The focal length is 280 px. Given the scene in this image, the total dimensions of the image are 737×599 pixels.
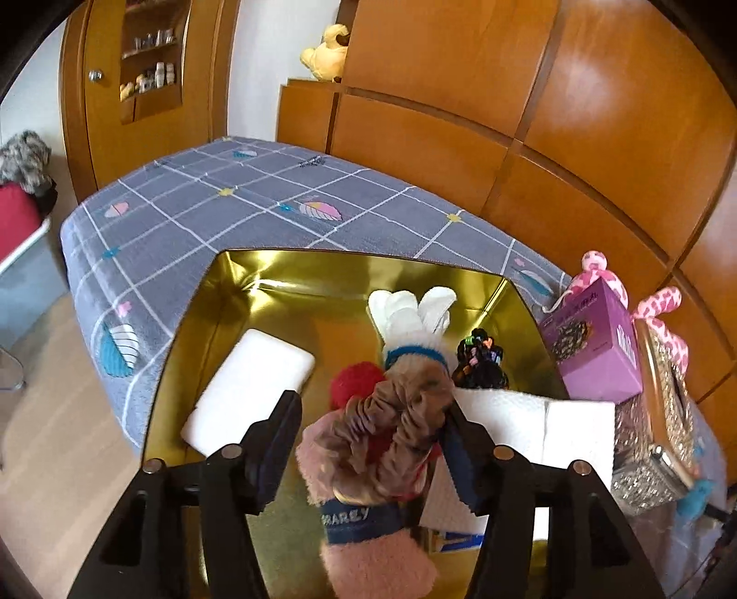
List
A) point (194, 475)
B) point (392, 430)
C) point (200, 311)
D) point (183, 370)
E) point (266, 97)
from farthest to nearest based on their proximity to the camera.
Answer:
1. point (266, 97)
2. point (200, 311)
3. point (183, 370)
4. point (392, 430)
5. point (194, 475)

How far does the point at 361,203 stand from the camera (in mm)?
408

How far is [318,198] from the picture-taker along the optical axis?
1.310 feet

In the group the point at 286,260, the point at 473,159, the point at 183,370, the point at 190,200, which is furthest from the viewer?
the point at 473,159

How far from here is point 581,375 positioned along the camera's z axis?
0.565 ft

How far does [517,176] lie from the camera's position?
40.3 cm

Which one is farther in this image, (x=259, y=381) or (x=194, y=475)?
(x=259, y=381)

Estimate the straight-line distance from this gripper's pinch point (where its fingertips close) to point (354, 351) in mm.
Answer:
102

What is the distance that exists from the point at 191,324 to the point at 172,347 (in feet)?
0.096

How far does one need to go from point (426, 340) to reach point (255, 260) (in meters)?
0.158

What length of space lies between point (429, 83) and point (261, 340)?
525 mm

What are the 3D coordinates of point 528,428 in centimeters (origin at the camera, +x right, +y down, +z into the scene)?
(10.4, 6.9, 15.1)

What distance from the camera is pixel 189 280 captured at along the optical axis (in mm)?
251

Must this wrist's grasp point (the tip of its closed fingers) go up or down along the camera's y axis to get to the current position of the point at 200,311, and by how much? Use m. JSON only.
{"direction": "up", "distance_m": 0.042}

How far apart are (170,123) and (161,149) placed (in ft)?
0.551

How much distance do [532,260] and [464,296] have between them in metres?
0.225

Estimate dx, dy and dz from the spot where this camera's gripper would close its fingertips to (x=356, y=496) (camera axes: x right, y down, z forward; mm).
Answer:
(-5, 50, -12)

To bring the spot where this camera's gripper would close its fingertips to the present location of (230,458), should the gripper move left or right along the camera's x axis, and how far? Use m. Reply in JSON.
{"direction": "left", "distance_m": 0.040}

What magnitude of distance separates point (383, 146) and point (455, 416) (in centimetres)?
57.5

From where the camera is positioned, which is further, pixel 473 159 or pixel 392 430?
pixel 473 159

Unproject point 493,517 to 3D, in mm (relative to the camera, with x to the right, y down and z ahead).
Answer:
(31, 48, 52)

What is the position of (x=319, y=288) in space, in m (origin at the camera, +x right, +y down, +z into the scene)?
(-0.043, -0.030, 0.259)

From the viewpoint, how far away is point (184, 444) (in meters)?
0.147

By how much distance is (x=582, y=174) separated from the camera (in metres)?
0.326

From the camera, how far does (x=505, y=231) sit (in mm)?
479

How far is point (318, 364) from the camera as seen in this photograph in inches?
8.60

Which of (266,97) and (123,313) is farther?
(266,97)
